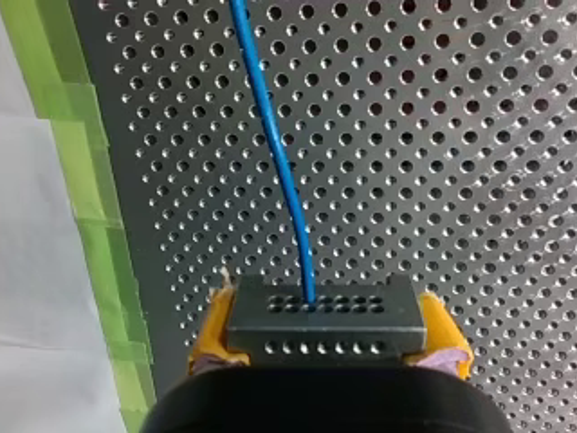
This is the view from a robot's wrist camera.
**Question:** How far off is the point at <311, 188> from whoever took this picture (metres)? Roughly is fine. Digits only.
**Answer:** 0.39

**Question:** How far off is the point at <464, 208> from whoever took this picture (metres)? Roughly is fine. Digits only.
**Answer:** 0.37

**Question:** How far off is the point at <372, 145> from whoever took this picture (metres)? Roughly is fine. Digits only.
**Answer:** 0.36

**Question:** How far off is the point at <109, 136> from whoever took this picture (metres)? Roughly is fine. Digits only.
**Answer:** 0.40

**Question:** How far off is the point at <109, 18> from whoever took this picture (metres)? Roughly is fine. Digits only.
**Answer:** 0.36

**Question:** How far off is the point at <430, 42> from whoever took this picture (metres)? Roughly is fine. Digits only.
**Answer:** 0.32

